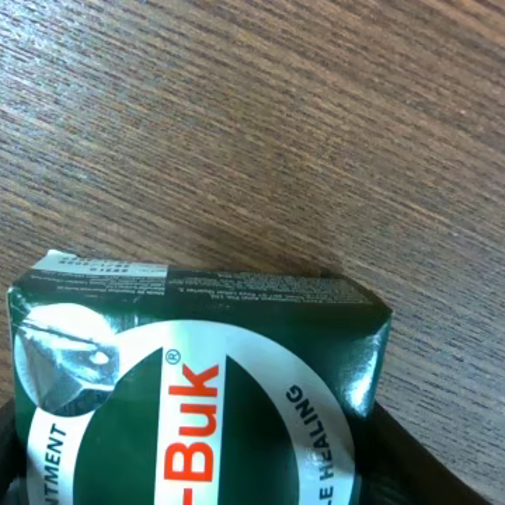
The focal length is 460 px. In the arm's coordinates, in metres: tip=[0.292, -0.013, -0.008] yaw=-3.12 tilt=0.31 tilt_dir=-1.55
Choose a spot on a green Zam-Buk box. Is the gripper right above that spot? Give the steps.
Green Zam-Buk box: pixel (197, 373)
Spot straight below the gripper: (188, 414)
Error right in the picture ≈ 0.001 m
Error up in the picture ≈ 0.019 m
Picture right, in the arm's axes = (cos(yaw), sin(yaw)) = (cos(-3.12), sin(-3.12)) = (-1.000, -0.022)
Picture up, in the arm's axes = (-sin(yaw), cos(yaw)) = (0.022, -1.000)
Move = error right · picture right + error up · picture up = 0.001 · (-1.000, -0.022) + 0.019 · (0.022, -1.000) = (-0.001, -0.019) m
Target = tip + move = (0.292, -0.013) + (-0.001, -0.019) = (0.291, -0.032) m
Length of the move = √((-0.001)² + (-0.019)²) = 0.019 m
Lined up (within 0.02 m)? 0.019 < 0.02, so yes
